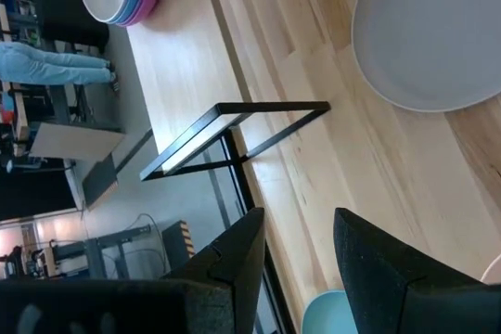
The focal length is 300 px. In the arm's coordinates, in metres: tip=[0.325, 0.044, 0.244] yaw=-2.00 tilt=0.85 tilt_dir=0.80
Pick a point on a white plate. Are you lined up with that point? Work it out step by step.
White plate: at (445, 51)
Spot straight below the gripper: (482, 172)
Gap right in the image ≈ -0.035 m
Gap up in the image ≈ 0.117 m
Image right, in the arm's axes = (cos(yaw), sin(yaw)) = (cos(-2.00), sin(-2.00)) = (-0.416, -0.909)
Image up, in the arm's axes = (-sin(yaw), cos(yaw)) = (0.909, -0.416)
Move = gap right * image right + gap up * image up = -0.035 * (-0.416, -0.909) + 0.117 * (0.909, -0.416) = (0.121, -0.017) m
Target = tip + move = (0.325, 0.044) + (0.121, -0.017) = (0.446, 0.027) m
Distance to move = sqrt(0.121^2 + (-0.017)^2) = 0.122 m
Lined up (within 0.02 m)? 0.122 >= 0.02, so no
